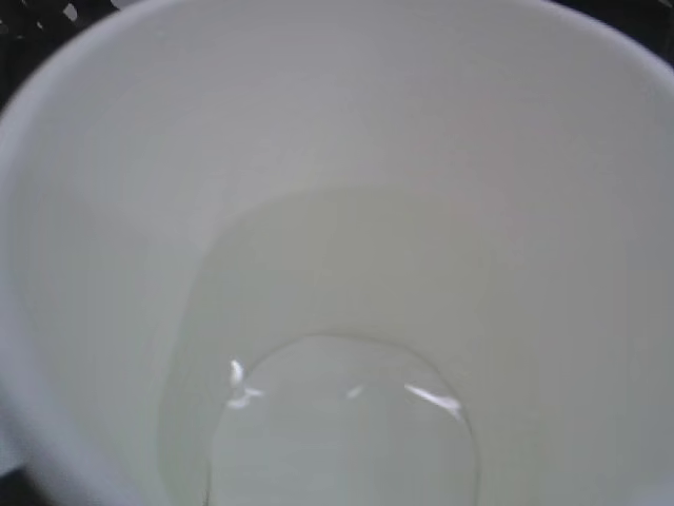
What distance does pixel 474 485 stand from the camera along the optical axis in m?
0.198

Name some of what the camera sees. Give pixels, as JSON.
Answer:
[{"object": "water", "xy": [349, 421]}]
